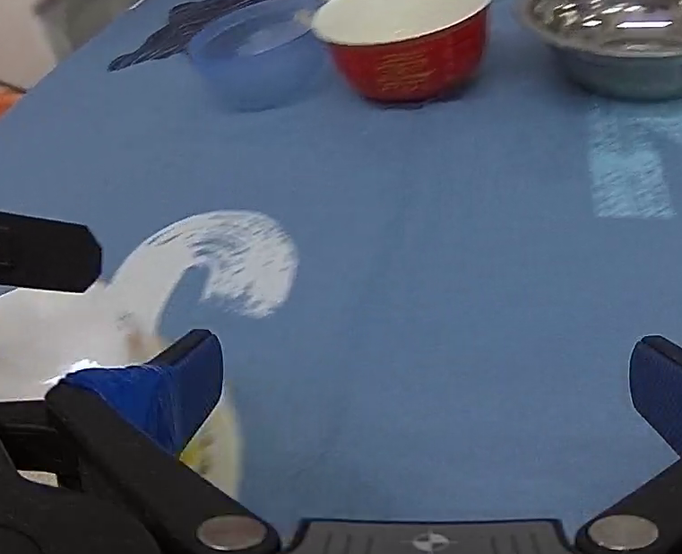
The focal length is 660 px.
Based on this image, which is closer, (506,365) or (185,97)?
(506,365)

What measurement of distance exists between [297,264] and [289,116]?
0.141 m

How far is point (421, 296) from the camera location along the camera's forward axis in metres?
0.274

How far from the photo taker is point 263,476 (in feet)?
0.758

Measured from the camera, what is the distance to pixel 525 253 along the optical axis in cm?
27.5

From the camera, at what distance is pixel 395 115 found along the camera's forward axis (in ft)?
1.259

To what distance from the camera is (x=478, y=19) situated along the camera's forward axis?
33.9cm

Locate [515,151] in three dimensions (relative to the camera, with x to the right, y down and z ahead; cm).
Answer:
(8.9, -6.3, 32.8)

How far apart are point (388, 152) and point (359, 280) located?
0.095 metres

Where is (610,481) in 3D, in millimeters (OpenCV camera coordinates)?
(82, 67, 192)

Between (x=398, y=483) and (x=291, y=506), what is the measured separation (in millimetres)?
37

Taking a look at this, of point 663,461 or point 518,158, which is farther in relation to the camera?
point 518,158

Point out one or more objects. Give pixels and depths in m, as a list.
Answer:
- plate (13,353): 0.256 m

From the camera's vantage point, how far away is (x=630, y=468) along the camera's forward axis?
19.3 cm

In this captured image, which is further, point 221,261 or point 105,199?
point 105,199

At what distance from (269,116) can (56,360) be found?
225 mm

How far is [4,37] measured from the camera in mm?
754

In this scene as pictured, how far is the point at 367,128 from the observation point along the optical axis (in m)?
0.380
